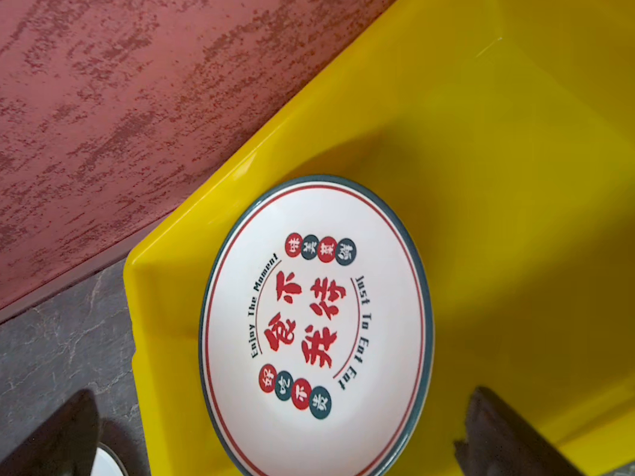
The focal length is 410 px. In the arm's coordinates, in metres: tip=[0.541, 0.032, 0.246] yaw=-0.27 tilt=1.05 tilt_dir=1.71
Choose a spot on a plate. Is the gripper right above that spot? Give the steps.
Plate: pixel (315, 334)
Spot straight below the gripper: (469, 399)
Error right in the picture ≈ -0.084 m
Error up in the picture ≈ 0.040 m
Picture right, in the arm's axes = (cos(yaw), sin(yaw)) = (cos(-0.27), sin(-0.27)) = (0.964, -0.267)
Picture up, in the arm's axes = (-sin(yaw), cos(yaw)) = (0.267, 0.964)
Move = error right * picture right + error up * picture up = -0.084 * (0.964, -0.267) + 0.040 * (0.267, 0.964) = (-0.070, 0.061) m
Goal = tip + move = (0.541, 0.032) + (-0.070, 0.061) = (0.471, 0.093) m
Length of the move = sqrt((-0.070)^2 + 0.061^2) = 0.093 m
Lined up (within 0.02 m)? 0.093 >= 0.02, so no
